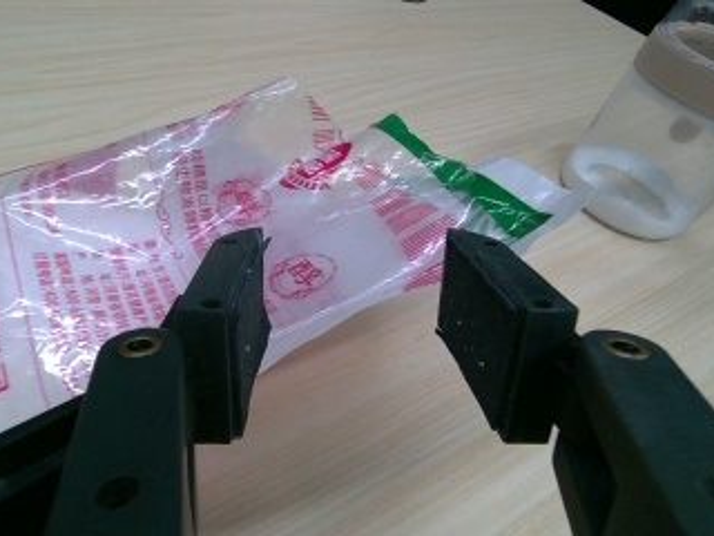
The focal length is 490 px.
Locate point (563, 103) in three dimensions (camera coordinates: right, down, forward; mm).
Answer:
(165, -132, 401)

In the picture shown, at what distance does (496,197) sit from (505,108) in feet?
0.819

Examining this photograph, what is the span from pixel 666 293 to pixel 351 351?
18.3cm

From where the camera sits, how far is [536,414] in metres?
0.084

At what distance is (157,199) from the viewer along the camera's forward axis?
152mm

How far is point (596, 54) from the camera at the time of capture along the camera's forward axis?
1.630 feet

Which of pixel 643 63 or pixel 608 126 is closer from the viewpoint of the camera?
pixel 643 63

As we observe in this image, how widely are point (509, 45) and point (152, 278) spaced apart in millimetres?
430

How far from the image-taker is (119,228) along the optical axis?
14.5 cm

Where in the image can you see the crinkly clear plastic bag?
[126, 257]

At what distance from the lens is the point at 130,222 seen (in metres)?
0.147

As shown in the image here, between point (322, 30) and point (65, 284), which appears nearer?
point (65, 284)

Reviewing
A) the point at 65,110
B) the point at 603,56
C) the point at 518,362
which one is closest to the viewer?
the point at 518,362

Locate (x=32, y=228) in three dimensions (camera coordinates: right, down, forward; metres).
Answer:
(-0.094, -0.011, 0.133)

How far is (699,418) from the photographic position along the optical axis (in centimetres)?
6.0

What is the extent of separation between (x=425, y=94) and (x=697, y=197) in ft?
0.593

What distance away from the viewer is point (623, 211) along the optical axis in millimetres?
287

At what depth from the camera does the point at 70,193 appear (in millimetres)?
142
